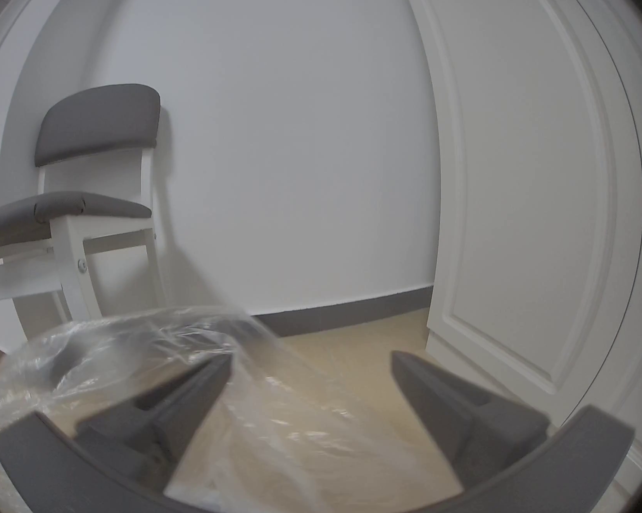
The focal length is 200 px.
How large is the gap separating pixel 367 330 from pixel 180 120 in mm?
858

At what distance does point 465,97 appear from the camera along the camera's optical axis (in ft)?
0.934

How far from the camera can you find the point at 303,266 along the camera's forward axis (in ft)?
1.938

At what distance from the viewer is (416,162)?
620 millimetres

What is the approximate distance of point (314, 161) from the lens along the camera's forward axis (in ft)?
1.740

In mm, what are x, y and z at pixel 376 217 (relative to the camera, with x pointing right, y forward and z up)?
(176, 619, 124)

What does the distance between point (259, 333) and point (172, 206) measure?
46.0 cm

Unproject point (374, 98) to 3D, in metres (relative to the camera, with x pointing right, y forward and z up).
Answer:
(0.179, 0.529, 0.505)

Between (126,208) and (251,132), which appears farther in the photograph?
(251,132)

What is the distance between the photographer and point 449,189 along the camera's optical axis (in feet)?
1.275

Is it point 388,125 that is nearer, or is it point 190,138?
point 190,138

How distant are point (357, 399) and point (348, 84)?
852mm

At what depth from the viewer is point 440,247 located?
0.439 metres

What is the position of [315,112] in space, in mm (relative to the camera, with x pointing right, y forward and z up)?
(-10, 497, 412)

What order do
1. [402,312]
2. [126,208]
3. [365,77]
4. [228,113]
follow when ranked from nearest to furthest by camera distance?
[126,208] → [228,113] → [365,77] → [402,312]

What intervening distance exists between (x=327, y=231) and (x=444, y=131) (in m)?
0.400

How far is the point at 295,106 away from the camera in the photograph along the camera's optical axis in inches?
18.85

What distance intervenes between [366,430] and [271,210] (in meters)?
0.559

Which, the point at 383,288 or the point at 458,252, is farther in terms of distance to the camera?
the point at 383,288

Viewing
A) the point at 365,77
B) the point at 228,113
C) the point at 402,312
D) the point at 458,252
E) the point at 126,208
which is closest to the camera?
the point at 126,208

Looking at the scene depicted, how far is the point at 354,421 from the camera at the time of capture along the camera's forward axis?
0.329 meters

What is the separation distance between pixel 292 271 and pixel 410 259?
42.2 centimetres

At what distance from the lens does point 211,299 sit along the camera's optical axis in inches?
21.16
